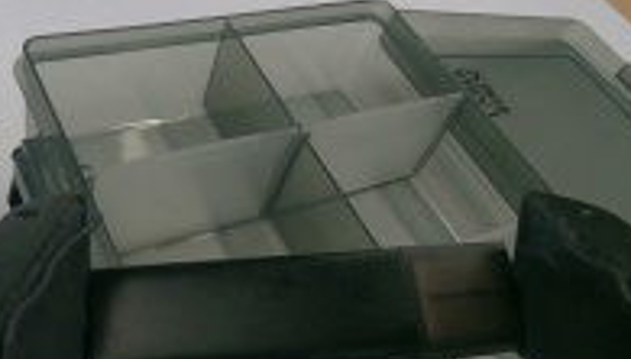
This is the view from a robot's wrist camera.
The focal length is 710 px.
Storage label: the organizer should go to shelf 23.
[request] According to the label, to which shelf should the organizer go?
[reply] The organizer should go to shelf 23.
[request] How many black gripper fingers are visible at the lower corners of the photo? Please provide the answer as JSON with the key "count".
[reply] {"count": 2}
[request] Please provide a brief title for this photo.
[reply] Open Translucent Organizer Before a Gripper
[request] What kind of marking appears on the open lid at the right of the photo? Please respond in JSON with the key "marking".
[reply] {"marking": "dark lettering"}
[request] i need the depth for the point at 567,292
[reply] Approximately 80 mm
